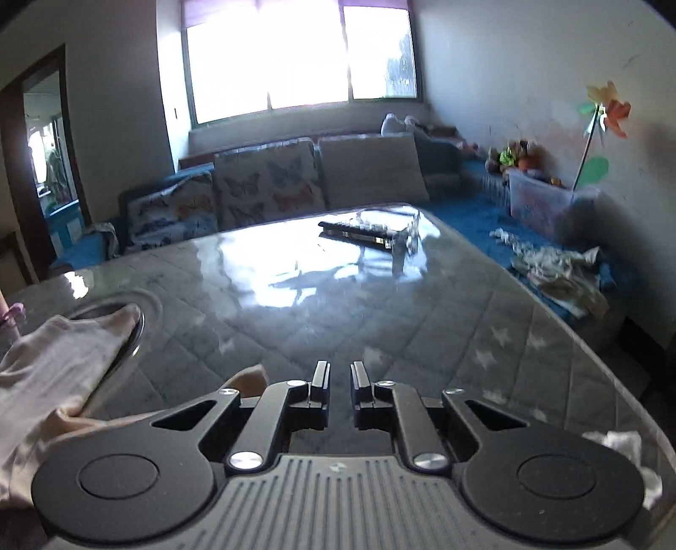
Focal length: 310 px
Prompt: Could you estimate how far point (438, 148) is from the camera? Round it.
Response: 185 cm

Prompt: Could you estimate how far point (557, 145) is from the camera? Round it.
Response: 118 cm

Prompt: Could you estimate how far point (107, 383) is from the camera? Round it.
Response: 26 cm

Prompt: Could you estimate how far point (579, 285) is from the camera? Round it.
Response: 77 cm

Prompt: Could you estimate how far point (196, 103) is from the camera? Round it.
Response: 218 cm

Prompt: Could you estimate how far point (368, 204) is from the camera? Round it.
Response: 178 cm

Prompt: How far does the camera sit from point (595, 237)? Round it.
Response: 102 cm

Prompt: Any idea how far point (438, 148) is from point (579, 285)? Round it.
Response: 142 cm

